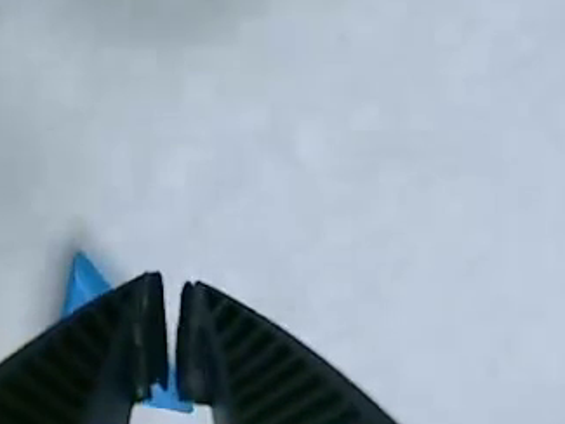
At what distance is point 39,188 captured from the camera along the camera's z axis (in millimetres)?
162

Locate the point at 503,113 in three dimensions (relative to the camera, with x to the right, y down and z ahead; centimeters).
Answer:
(4.4, -2.0, 16.4)

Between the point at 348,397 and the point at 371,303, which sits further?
the point at 371,303

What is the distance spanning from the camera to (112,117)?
15.6 centimetres

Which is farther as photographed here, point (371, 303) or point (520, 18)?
point (371, 303)

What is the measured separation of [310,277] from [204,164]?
37 millimetres

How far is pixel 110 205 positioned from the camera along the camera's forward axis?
0.545ft

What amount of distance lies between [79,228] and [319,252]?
0.053 meters

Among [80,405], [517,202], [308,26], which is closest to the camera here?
[80,405]

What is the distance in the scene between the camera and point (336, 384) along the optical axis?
4.05 inches

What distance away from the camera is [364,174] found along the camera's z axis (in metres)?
0.168

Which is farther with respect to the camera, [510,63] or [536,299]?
[536,299]

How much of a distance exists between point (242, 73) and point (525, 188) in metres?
0.066

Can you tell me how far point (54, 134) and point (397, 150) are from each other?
7.1cm

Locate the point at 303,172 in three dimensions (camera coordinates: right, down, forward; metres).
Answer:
(0.004, -0.008, 0.167)

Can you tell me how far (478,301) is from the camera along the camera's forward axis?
186 millimetres

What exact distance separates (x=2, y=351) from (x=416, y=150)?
0.106 meters

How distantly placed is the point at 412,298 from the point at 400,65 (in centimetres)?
5.6

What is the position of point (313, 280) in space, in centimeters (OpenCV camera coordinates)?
(0.7, 1.6, 18.0)

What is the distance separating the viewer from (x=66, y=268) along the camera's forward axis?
173mm

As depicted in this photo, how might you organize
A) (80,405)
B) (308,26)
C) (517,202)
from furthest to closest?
(517,202) → (308,26) → (80,405)

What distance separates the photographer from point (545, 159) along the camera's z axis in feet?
0.557

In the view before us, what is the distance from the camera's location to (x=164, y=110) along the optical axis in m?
0.157
